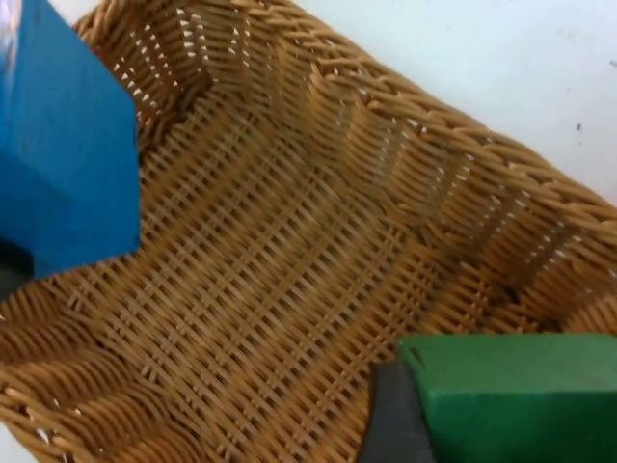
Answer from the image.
Q: What's the 3D distance point (342,226) to point (157,435) in inches?
A: 4.7 inches
Q: At what distance from the camera does point (42,352) appear in inches?
A: 9.6 inches
Q: Judging from the image, how far is point (240,249) from point (393,246) in inches?
A: 2.8 inches
Q: Estimate how far from the lens point (157,435) is. Give it in inches.
A: 9.5 inches
Q: What's the distance to point (138,403) from the camera position in inches?
A: 9.8 inches
Q: Find the distance between point (106,23) and the camera. Give it in inches.
A: 10.1 inches
